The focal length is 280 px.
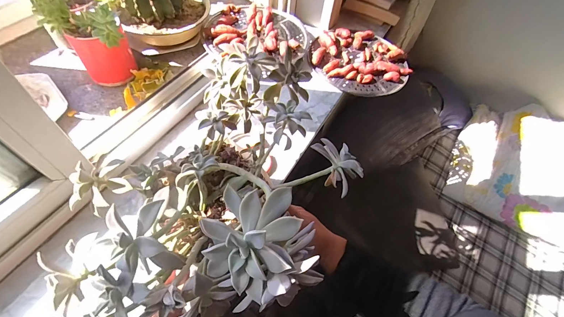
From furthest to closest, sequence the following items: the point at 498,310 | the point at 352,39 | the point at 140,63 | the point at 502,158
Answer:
the point at 502,158 → the point at 498,310 → the point at 352,39 → the point at 140,63

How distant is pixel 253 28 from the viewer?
708mm

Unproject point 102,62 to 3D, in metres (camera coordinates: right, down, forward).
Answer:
(-0.369, -0.199, 0.577)

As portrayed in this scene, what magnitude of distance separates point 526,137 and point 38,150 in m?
1.634

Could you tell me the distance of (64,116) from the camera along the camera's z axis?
1.867ft

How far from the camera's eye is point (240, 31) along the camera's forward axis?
70.4 centimetres

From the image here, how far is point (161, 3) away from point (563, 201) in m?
1.364

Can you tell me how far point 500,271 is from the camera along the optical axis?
2.997 ft

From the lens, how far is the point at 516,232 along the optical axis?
95.6 cm

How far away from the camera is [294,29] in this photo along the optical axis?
0.751 meters

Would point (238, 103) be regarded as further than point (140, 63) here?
No

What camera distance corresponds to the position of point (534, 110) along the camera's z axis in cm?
111.4

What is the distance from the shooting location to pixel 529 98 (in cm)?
116.2

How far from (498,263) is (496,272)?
0.034 metres

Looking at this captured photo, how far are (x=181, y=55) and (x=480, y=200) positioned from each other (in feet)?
3.425

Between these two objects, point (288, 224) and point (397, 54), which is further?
point (397, 54)

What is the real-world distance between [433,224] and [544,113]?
700 millimetres

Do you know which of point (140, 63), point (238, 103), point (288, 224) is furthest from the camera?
point (140, 63)

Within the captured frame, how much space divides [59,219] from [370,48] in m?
0.797

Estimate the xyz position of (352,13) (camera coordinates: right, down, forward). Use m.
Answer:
(0.228, -0.469, 0.900)

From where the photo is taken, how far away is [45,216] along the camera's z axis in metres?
0.433

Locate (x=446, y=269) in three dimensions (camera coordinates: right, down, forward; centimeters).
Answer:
(53.5, 36.2, 89.0)
